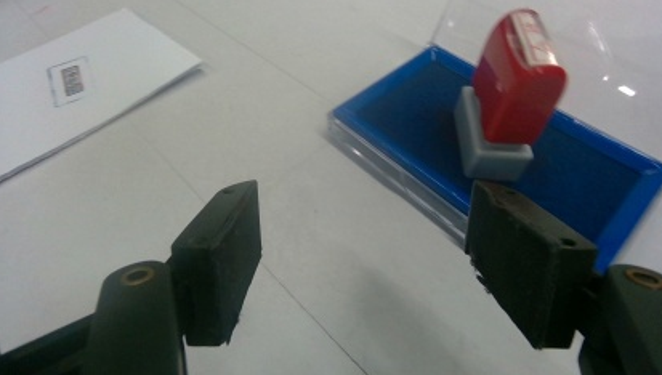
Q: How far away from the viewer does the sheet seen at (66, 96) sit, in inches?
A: roughly 8.3 inches
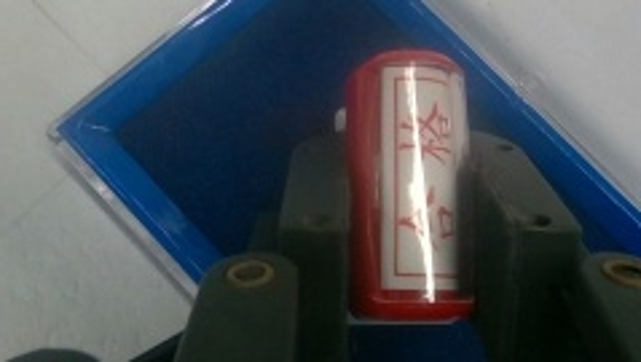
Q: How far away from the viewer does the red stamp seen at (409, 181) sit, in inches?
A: roughly 3.6 inches
